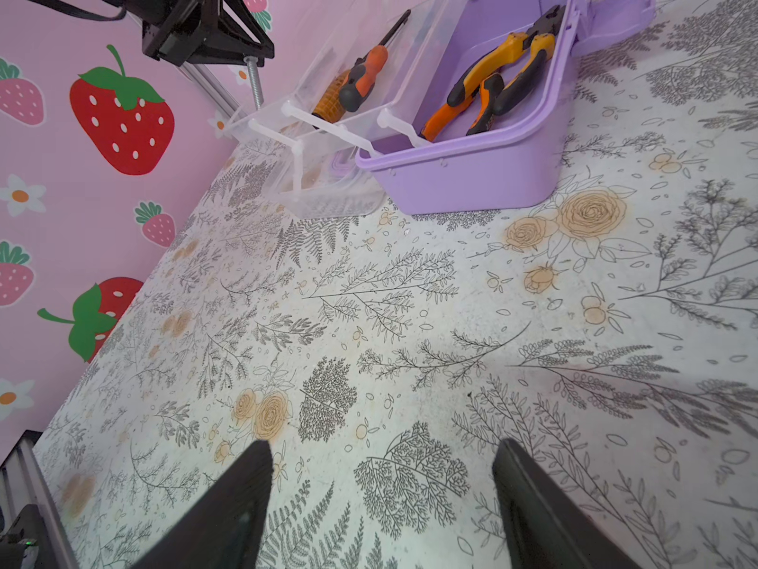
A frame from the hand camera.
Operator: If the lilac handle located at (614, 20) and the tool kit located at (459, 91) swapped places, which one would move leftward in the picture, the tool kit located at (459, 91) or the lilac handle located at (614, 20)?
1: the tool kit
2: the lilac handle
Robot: 2
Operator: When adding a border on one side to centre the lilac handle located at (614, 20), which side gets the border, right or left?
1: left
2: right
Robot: 2
